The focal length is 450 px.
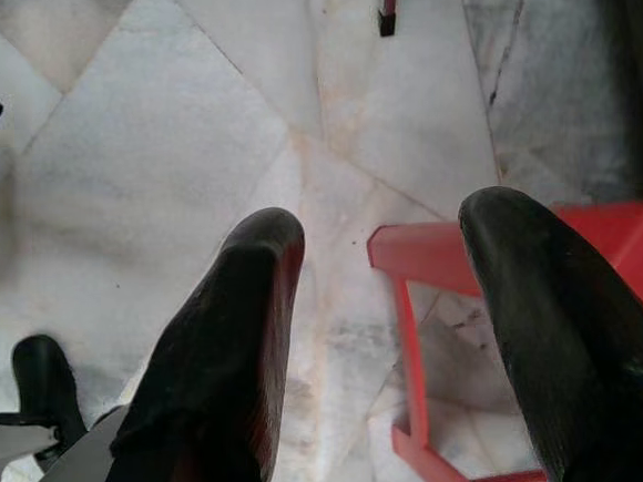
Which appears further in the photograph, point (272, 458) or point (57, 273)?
point (57, 273)

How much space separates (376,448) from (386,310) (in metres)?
0.209

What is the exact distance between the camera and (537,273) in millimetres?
70

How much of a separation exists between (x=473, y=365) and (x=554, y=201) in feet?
0.930

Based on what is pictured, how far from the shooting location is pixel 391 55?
2.243 feet

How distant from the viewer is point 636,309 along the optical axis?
0.061m

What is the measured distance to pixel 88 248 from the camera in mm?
646

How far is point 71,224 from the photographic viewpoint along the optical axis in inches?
25.45

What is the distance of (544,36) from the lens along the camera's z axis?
0.702 meters

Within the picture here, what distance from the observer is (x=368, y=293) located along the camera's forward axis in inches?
26.38

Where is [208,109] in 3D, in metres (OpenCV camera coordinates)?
(-0.168, -0.198, 0.663)

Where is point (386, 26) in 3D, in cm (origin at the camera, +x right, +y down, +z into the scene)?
(9.9, -32.6, 66.9)

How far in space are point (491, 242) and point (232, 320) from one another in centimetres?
5.2

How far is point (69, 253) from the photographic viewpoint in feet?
2.115

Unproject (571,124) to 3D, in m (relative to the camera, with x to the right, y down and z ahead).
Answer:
(0.394, -0.184, 0.701)

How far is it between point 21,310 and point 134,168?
26.1cm

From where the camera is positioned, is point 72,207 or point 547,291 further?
point 72,207

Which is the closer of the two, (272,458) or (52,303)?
(272,458)

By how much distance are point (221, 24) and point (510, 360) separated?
710 millimetres

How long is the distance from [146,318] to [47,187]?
0.793 ft

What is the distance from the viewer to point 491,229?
87mm
